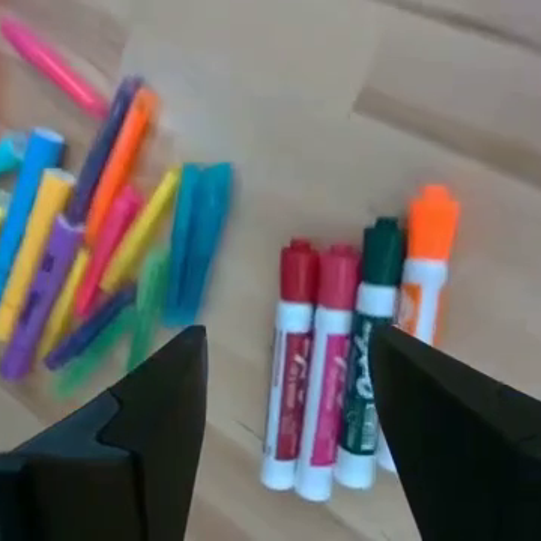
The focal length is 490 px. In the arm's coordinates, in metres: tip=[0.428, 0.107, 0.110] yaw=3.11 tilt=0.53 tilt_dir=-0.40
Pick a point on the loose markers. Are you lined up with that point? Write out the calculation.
Loose markers: at (60, 226)
Spot straight below the gripper: (400, 273)
Offset right in the picture ≈ -0.185 m
Offset up in the picture ≈ 0.011 m
Picture right, in the arm's axes = (cos(yaw), sin(yaw)) = (cos(3.11), sin(3.11)) = (-1.000, 0.032)
Picture up, in the arm's axes = (-sin(yaw), cos(yaw)) = (-0.032, -1.000)
Move = offset right × picture right + offset up × picture up = -0.185 × (-1.000, 0.032) + 0.011 × (-0.032, -1.000) = (0.185, -0.017) m
Target = tip + move = (0.428, 0.107) + (0.185, -0.017) = (0.613, 0.090) m
Distance to move = √(0.185² + (-0.017)²) = 0.186 m
Lined up (within 0.02 m)? 0.186 ≥ 0.02, so no
